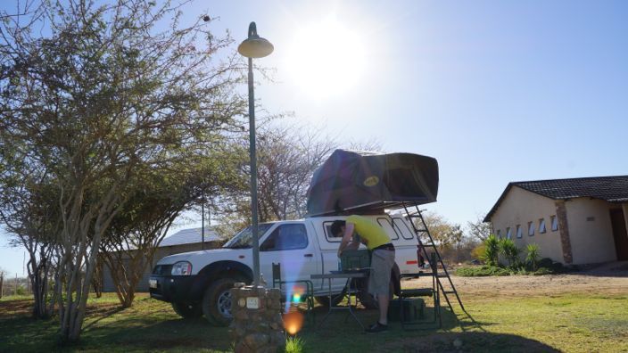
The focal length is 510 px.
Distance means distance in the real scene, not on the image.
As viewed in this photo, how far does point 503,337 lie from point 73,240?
20.6 ft

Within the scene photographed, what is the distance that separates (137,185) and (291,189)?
27.0ft

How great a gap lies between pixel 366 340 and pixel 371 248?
1.39 meters

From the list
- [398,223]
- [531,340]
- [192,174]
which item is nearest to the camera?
[531,340]

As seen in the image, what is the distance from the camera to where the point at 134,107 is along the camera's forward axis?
745 centimetres

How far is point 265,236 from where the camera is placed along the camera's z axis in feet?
32.9

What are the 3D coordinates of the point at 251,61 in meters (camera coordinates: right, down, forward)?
(-0.89, -1.64, 7.21)

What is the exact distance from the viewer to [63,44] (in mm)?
6844

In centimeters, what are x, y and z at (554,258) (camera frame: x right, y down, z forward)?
(1072, 364, 2270)

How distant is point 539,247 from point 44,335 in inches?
857

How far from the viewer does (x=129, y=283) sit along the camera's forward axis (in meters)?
14.0

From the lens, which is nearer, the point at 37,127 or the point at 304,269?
the point at 37,127

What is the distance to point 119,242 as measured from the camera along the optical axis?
15.4m

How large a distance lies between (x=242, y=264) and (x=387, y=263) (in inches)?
123

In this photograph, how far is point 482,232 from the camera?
4456 cm

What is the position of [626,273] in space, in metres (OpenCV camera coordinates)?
(10.49, 3.25, 17.08)

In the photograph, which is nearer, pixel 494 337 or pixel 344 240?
pixel 494 337

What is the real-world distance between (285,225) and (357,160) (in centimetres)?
201

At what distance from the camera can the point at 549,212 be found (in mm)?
23078

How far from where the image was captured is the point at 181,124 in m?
7.96

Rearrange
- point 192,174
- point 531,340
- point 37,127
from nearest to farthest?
point 531,340 < point 37,127 < point 192,174

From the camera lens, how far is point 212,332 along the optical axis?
27.1ft

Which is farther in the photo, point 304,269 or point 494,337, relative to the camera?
point 304,269
